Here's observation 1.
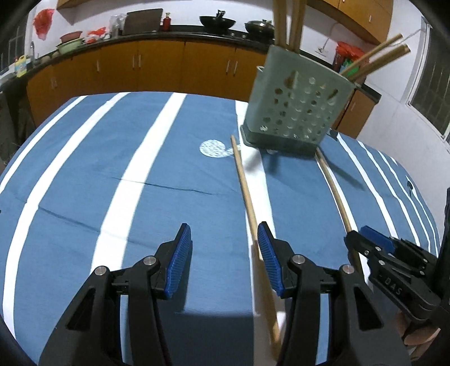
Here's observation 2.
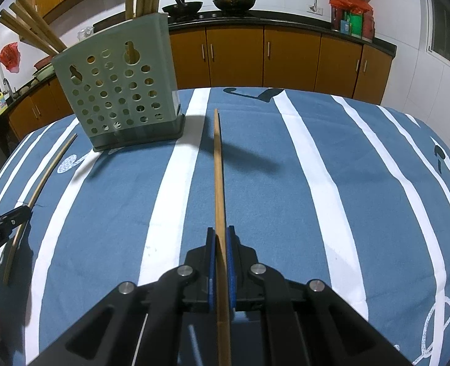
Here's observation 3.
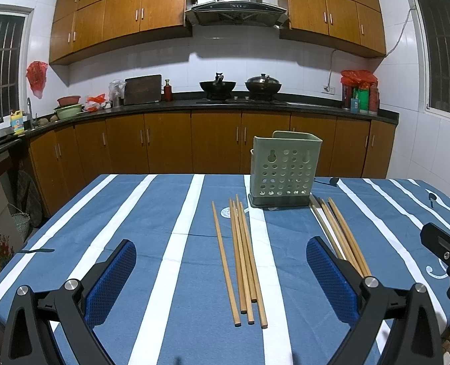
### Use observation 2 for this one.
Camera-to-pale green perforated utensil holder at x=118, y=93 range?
16.0 cm.

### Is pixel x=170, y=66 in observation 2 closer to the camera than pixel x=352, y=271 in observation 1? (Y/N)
N.

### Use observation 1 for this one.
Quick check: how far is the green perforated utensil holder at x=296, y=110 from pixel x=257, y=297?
21.6 cm.

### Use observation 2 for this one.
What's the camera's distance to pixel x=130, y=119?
18.7 cm.

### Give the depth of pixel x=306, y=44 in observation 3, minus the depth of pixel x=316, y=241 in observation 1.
151.2 cm.

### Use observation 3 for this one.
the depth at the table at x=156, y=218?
36.6 cm.

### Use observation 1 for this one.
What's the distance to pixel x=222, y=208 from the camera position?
16.5 cm.

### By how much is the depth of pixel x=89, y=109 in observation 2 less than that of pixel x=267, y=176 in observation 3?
21.8 cm.

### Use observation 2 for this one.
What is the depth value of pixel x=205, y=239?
13.1 cm.

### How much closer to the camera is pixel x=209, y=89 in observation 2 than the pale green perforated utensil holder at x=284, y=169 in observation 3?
7.2 cm.

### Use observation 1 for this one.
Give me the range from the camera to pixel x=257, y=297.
11.3 cm.

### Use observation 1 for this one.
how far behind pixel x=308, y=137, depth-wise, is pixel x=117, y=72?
79.7 cm.

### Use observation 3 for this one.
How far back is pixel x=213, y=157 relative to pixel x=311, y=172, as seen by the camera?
122.5 cm.

